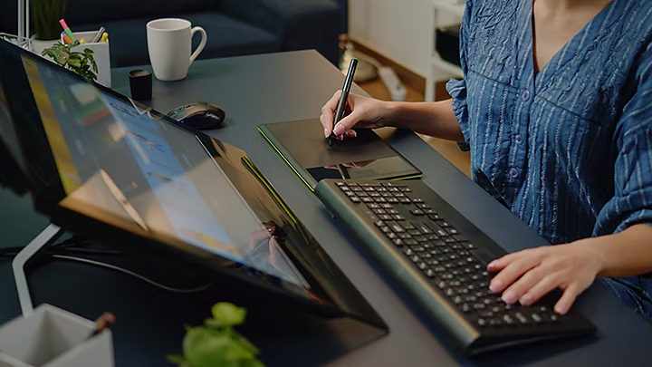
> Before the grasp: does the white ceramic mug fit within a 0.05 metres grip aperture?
No
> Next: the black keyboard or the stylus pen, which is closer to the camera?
The black keyboard
